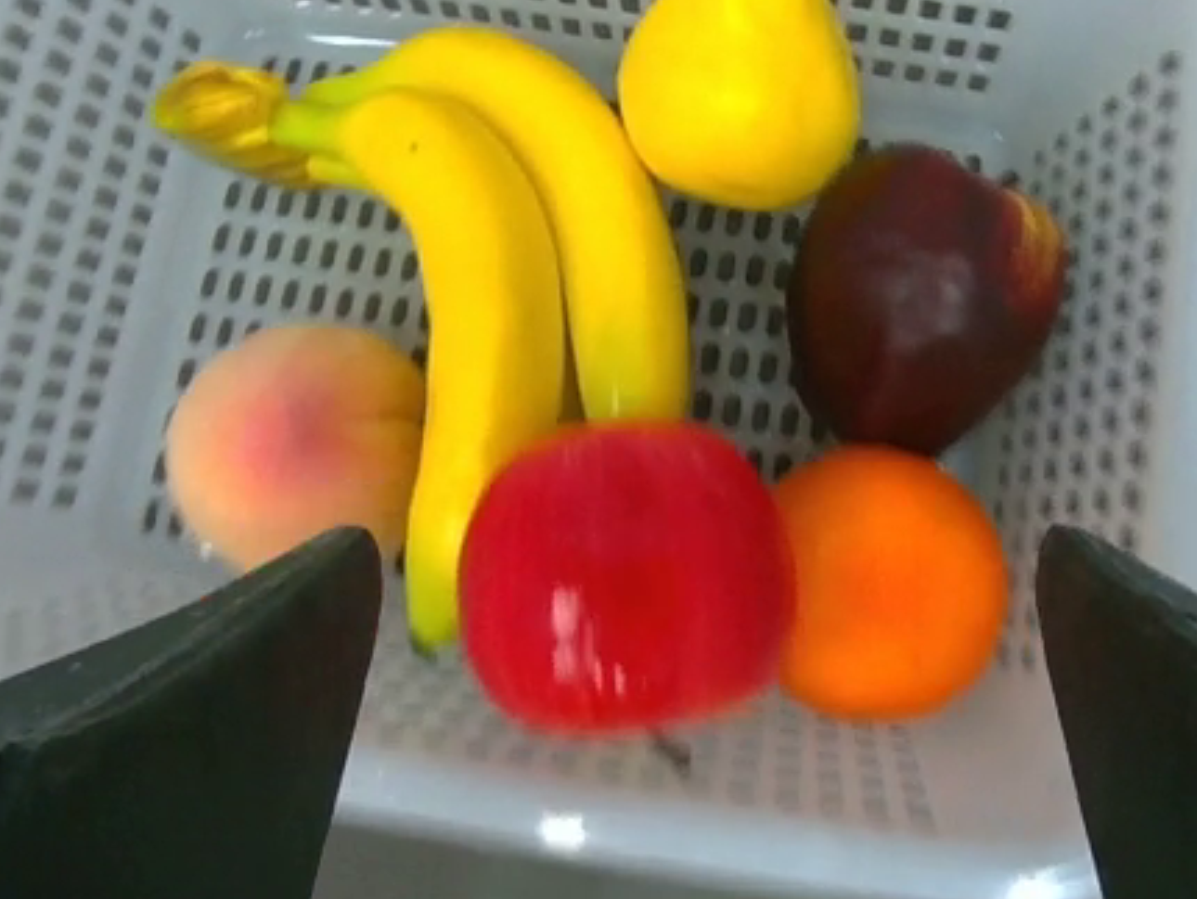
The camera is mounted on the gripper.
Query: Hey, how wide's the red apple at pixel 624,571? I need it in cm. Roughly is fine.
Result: approximately 7cm
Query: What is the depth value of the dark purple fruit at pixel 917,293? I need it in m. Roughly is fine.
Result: approximately 0.29m
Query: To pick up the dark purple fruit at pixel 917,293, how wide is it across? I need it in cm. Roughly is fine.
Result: approximately 7cm
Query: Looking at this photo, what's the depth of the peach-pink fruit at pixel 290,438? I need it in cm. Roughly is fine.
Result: approximately 28cm
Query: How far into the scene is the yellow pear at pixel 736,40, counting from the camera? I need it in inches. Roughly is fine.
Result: approximately 11in
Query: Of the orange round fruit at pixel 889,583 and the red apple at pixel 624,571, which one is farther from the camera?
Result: the orange round fruit
